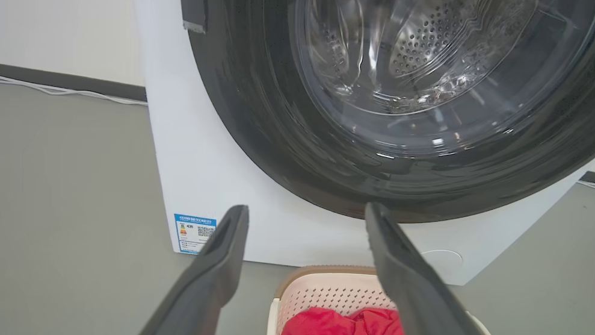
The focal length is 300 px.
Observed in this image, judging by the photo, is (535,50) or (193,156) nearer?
(535,50)

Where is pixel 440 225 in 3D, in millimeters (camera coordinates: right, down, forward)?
(236, 96, 473)

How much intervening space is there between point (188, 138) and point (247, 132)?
0.093 m

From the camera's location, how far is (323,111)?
1.167 feet

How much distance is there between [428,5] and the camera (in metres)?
0.296

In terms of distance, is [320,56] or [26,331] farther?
[26,331]

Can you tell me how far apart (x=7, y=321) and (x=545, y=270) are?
1.101 meters

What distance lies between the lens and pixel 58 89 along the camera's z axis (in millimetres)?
980

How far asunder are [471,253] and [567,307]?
34.7 centimetres

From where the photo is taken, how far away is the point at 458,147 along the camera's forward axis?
365 millimetres

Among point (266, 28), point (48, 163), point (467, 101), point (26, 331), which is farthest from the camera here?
point (48, 163)

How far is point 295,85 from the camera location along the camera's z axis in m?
0.332

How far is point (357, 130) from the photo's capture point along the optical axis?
37.4cm

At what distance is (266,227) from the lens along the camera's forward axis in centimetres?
49.9

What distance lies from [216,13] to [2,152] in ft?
2.621

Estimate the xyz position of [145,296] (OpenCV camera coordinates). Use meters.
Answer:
(-0.264, 0.224, 0.517)

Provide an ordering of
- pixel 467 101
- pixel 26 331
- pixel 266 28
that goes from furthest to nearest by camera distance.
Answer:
pixel 26 331
pixel 467 101
pixel 266 28

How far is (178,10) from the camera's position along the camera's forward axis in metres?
0.282

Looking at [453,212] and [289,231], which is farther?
[289,231]

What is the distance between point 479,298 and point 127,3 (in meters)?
1.145

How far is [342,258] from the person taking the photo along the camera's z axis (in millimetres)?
550

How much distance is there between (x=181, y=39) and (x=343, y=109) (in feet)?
0.633

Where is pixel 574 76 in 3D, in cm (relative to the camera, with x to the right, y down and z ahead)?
(29.0, -9.5, 28.5)
